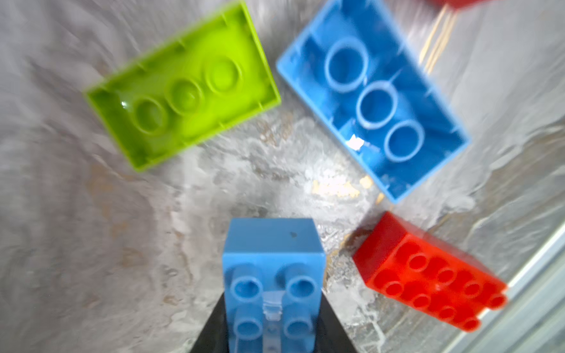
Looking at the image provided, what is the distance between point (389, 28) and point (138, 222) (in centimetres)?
12.7

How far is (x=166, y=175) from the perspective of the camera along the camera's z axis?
0.318 feet

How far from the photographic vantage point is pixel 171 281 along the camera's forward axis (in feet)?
0.39

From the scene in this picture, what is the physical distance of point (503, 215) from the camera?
4.57 inches

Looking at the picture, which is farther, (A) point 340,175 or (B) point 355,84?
(A) point 340,175

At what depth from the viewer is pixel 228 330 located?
7.4cm

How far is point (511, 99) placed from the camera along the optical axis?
0.10 meters

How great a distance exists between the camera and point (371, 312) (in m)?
0.14

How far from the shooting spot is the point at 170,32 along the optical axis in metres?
0.08

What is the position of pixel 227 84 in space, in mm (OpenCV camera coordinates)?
(-21, -32, 80)

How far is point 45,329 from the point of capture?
0.410 ft

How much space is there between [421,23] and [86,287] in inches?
7.88

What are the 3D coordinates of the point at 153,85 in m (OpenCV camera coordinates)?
(-0.048, -0.032, 0.078)

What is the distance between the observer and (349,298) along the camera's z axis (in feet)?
0.43

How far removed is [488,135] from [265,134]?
9.9cm

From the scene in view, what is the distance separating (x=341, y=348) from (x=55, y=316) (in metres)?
0.17

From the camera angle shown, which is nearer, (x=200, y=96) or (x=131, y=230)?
(x=200, y=96)

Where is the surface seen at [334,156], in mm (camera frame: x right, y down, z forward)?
(23, -9, 99)

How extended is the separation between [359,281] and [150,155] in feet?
0.41

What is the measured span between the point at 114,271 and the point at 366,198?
5.45 inches

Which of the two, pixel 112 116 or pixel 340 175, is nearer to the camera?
pixel 112 116
